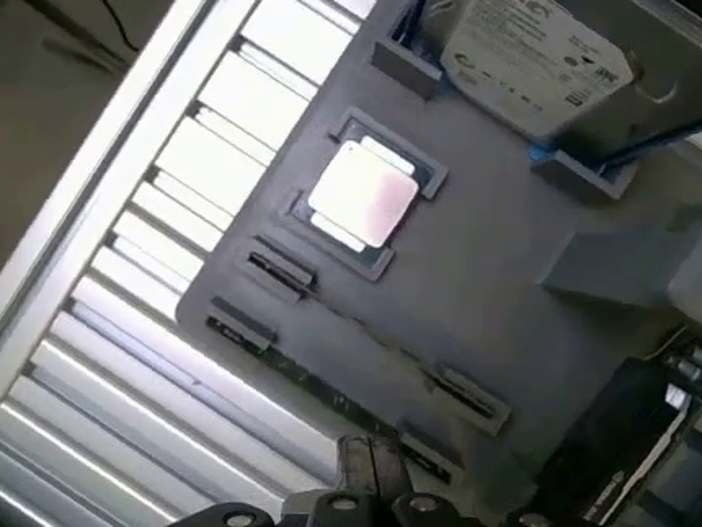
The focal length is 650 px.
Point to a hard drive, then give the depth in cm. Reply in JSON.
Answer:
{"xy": [583, 23], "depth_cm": 19.6}

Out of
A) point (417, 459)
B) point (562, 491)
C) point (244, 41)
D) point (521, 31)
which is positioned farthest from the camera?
point (244, 41)

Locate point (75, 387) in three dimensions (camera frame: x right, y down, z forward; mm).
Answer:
(-143, 65, 327)

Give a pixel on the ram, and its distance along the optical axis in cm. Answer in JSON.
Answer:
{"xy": [340, 387], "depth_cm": 32.0}

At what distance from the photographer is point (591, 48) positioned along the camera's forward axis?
8.08 inches

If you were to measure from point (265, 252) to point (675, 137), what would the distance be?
0.171m

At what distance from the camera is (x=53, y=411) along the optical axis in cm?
32.7

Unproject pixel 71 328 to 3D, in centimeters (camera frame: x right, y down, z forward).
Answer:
(-14.5, 3.4, 32.6)

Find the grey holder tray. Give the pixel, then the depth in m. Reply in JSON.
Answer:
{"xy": [500, 268], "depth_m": 0.318}

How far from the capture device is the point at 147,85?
12.61 inches

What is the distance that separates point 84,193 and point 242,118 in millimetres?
90

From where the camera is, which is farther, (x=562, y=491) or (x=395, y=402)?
(x=395, y=402)

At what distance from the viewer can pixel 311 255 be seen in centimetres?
31.5

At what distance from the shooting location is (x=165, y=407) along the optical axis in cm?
32.8

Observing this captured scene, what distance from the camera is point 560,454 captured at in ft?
0.963

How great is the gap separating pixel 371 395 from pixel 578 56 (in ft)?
0.598

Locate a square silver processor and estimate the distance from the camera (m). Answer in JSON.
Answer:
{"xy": [364, 196], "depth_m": 0.303}

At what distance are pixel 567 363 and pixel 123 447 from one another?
0.751ft

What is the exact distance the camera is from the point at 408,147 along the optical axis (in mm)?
306

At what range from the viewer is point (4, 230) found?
1137 mm
